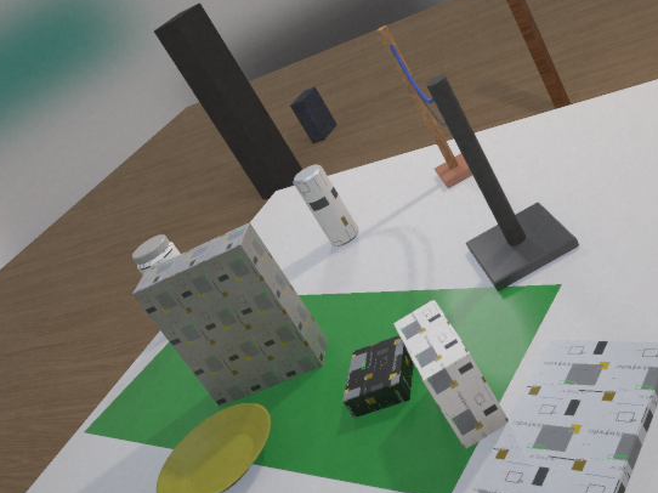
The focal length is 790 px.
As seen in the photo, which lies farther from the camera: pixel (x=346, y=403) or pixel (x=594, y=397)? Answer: pixel (x=346, y=403)
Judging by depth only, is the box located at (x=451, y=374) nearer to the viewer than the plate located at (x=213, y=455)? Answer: yes
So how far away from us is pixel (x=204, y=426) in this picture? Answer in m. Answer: 1.022
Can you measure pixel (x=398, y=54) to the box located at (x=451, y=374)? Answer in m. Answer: 0.625
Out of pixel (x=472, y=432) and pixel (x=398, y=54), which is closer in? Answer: pixel (x=472, y=432)
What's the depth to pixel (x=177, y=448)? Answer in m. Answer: 1.009
